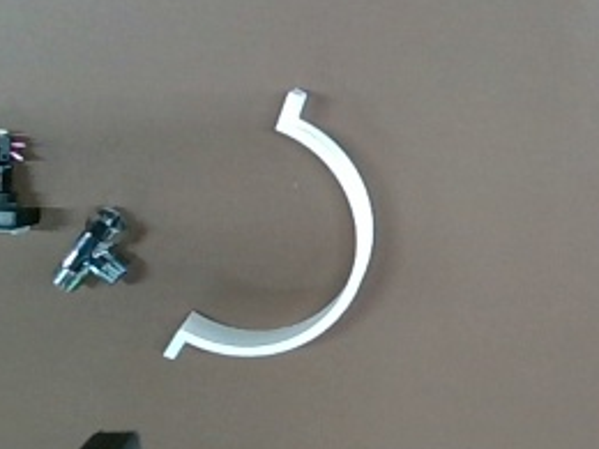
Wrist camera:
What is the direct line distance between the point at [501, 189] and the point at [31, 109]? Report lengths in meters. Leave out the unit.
0.307
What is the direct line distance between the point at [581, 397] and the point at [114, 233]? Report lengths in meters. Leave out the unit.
0.324
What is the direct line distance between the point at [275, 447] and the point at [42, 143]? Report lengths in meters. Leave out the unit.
0.254
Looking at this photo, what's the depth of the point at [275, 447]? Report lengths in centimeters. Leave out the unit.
64.1
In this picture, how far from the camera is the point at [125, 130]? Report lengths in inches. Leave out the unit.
23.7
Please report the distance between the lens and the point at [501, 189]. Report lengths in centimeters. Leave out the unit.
56.1
